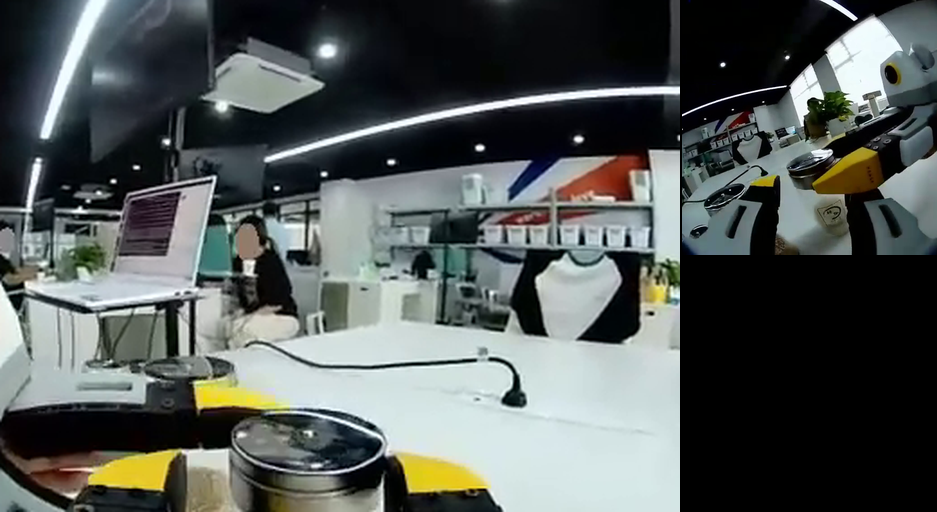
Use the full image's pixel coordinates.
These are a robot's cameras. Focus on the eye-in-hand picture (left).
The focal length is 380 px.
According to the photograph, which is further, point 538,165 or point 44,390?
point 538,165

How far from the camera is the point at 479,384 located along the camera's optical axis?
55.4cm

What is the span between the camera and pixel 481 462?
12.14 inches

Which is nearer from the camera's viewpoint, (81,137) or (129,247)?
(129,247)

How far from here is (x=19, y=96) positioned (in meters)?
2.741

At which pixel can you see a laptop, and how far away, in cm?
(153, 241), 82.1 cm

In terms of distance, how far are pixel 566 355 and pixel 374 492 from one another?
81.0cm

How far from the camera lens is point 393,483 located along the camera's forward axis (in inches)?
3.65

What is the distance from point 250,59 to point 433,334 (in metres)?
2.654

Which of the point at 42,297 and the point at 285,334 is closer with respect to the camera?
the point at 42,297

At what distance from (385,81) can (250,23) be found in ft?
5.396

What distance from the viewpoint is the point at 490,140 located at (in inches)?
201.75

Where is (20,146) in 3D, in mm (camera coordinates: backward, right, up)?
(-3783, -4352, 1671)

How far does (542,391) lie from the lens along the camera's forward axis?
500 mm

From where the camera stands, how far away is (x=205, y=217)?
0.753 m

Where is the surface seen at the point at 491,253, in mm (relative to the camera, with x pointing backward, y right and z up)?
(-4994, 2112, 66)

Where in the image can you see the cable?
[434,363]

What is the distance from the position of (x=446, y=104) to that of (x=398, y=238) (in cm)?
211.7

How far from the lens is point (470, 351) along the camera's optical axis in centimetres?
78.3
